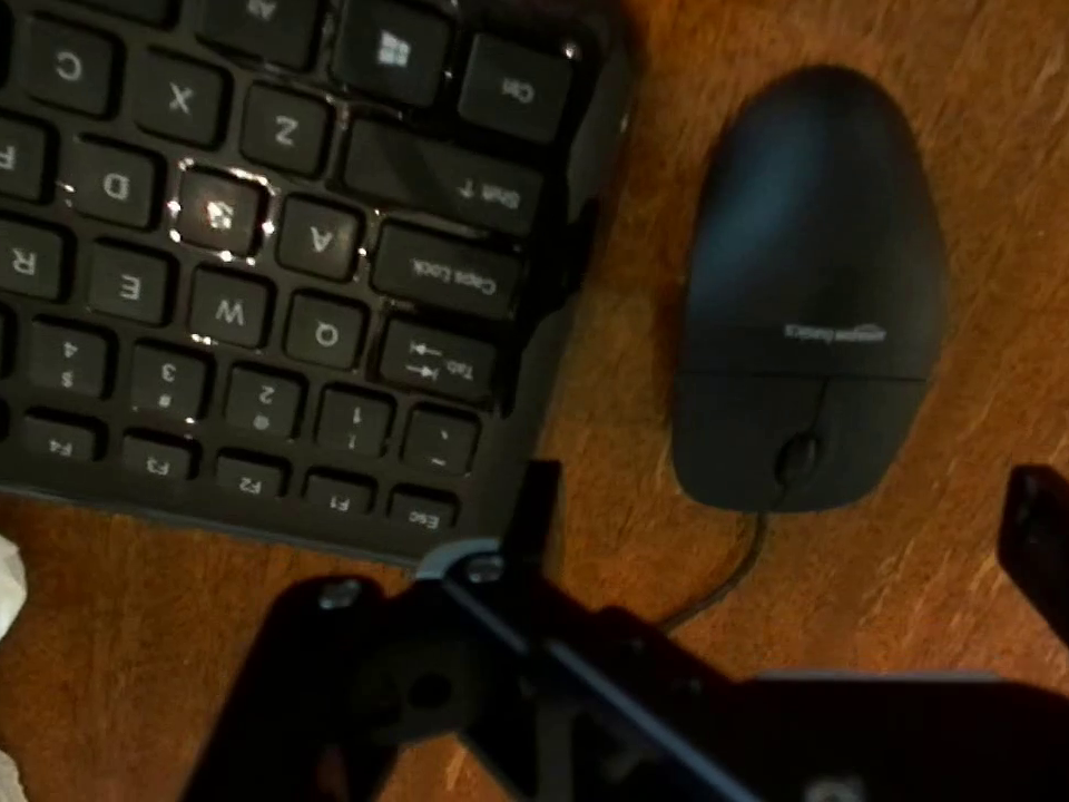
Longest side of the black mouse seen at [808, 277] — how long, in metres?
About 0.104 m.
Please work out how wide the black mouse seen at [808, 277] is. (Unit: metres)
About 0.058 m.
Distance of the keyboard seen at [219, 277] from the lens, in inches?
About 6.4 in.
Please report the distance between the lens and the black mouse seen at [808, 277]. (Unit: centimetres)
About 16.8 cm.
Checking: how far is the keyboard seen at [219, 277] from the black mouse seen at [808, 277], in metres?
About 0.119 m.
